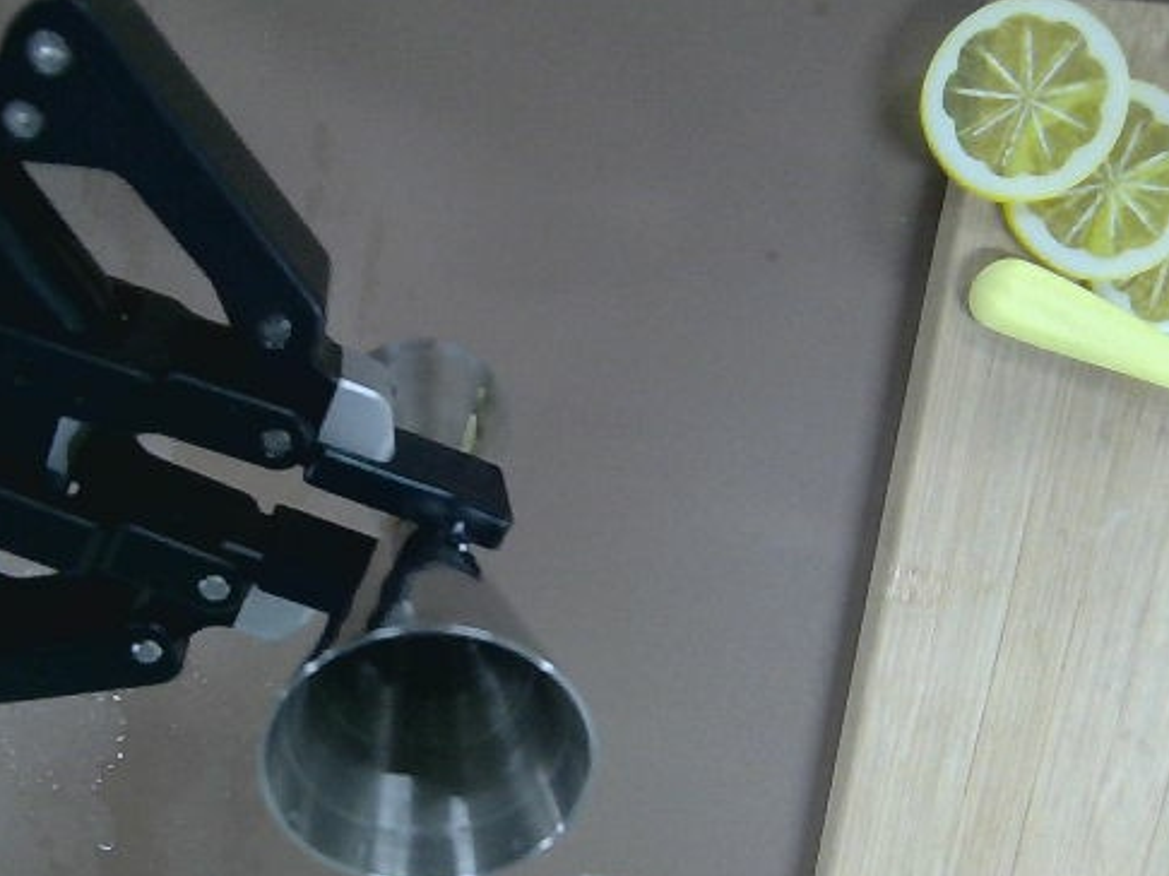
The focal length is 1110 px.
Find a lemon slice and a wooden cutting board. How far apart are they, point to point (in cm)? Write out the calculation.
Lemon slice: at (1023, 95), depth ≈ 33.3 cm
Wooden cutting board: at (1035, 821), depth ≈ 39.3 cm
Offset in the image plane ≈ 23.5 cm
Depth offset = 39.3 - 33.3 = 6.0 cm
Total distance = √(offset in the image plane² + depth offset²) = √(23.5² + 6.0²) = 24.3 cm
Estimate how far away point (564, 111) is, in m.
0.364
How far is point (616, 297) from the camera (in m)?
0.376
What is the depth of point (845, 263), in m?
0.369
